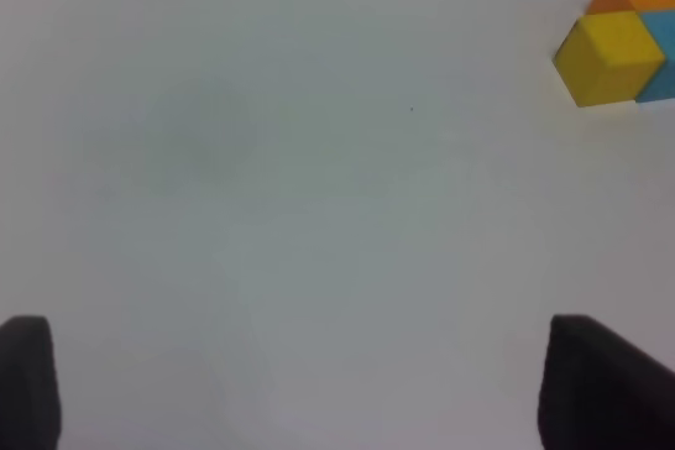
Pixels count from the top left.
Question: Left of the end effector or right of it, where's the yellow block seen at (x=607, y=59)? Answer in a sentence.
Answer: In this image, the yellow block seen at (x=607, y=59) sits on the gripper's right.

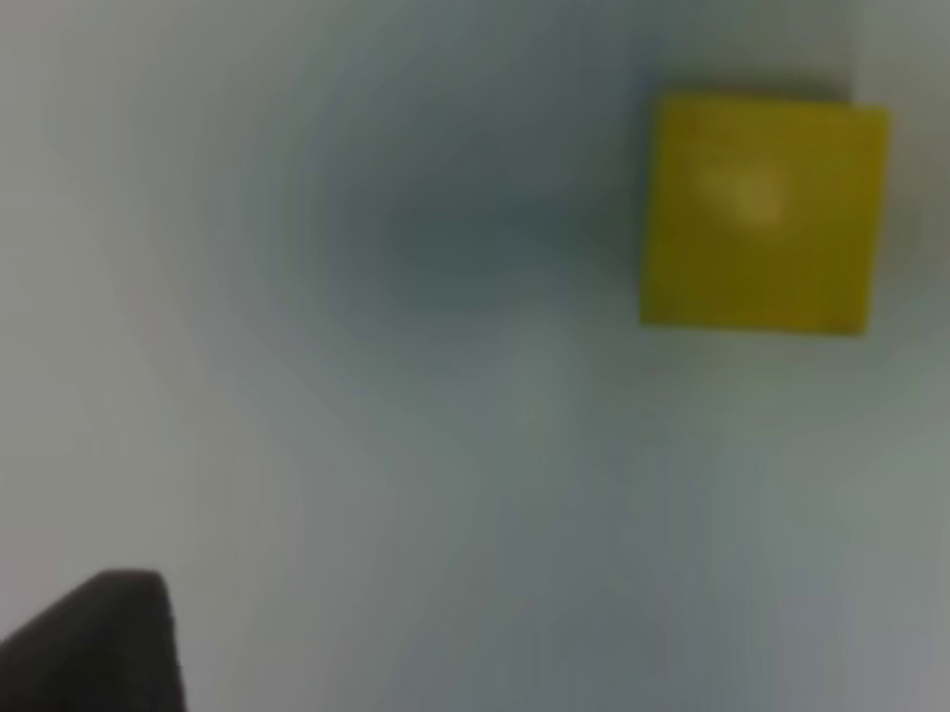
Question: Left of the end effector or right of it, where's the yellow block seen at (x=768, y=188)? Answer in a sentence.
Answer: In this image, the yellow block seen at (x=768, y=188) sits on the gripper's right.

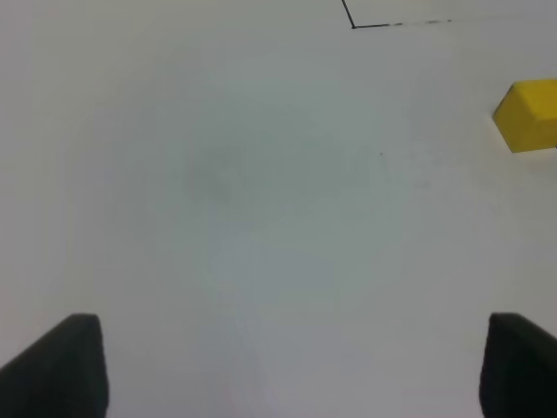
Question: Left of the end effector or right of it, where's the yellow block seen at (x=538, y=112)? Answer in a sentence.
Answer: In this image, the yellow block seen at (x=538, y=112) sits on the gripper's right.

